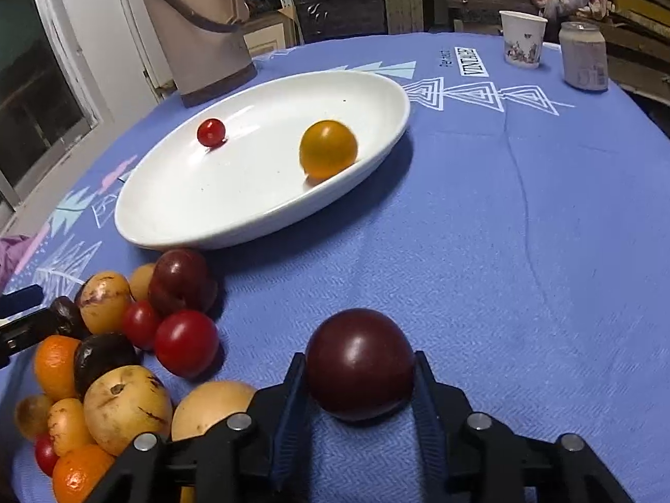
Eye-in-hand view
Width across the dark red plum at pixel (360, 362), please.
Answer: 3.8 centimeters
Where along the depth axis is the dark red plum at pixel (360, 362), counting from the camera?
Answer: 10.0 centimeters
What distance is the paper cup at pixel (522, 41) from the camera at?
Answer: 30.5 centimeters
distance camera the blue patterned cloth at pixel (544, 254)
Answer: 14.9 centimeters
Between the white oval plate at pixel (238, 223) and the small can at pixel (584, 59), what's closest to the camera?
Answer: the white oval plate
